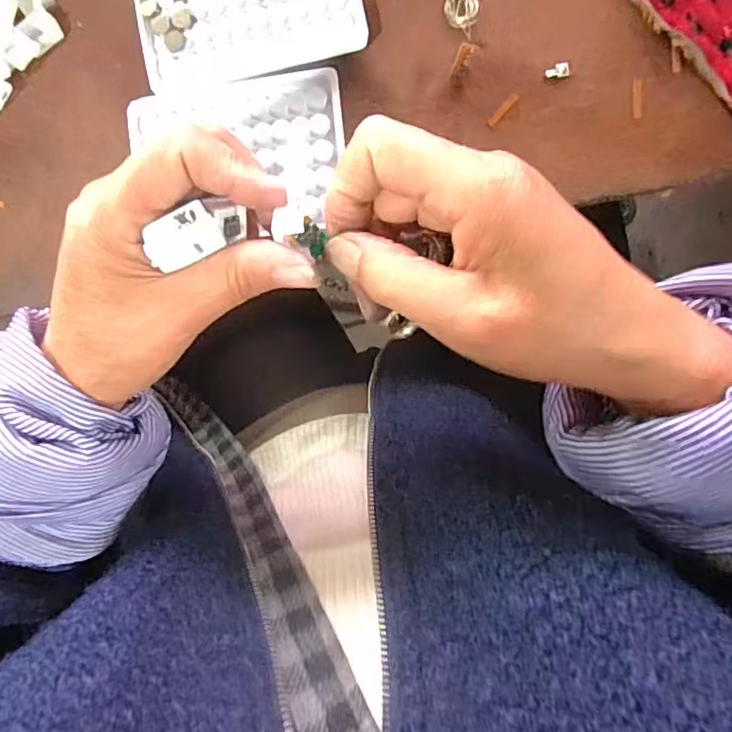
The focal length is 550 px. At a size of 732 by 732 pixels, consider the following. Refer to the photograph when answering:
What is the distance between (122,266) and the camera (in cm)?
18.8

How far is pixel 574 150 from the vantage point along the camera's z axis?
326 mm

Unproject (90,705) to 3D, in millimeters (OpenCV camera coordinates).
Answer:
(-97, 115, 192)

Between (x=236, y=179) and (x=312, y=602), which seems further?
(x=312, y=602)

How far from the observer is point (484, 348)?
191 millimetres

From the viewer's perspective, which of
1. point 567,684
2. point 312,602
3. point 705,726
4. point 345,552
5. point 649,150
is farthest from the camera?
point 649,150

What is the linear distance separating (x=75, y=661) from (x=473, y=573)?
15.6 centimetres

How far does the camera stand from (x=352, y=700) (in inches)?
8.56

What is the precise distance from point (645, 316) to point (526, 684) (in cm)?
13.2

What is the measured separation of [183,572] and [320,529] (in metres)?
0.088

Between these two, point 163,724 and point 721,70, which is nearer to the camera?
point 163,724

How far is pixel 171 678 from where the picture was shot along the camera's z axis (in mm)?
212

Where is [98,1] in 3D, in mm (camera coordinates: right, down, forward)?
(-173, -237, 312)

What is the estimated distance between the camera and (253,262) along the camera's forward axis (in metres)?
0.199

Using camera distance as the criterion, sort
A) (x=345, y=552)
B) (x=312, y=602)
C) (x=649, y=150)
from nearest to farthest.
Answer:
(x=312, y=602), (x=345, y=552), (x=649, y=150)

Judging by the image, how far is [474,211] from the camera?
0.179 m

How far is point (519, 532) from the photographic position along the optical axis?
0.798 ft

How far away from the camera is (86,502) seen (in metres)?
0.240

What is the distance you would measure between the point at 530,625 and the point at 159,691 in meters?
0.137

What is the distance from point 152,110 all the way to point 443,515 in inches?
11.10

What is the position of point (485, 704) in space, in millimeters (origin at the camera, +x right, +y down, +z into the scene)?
(38, 115, 216)

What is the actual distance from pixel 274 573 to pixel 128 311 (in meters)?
0.147

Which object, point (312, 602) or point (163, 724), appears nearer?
point (163, 724)
